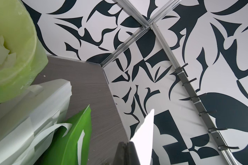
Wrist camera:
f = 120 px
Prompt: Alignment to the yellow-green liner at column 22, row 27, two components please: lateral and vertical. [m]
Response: 0.199 left and 0.075 up

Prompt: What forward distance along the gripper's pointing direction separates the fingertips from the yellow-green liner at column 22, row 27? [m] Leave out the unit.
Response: 0.188

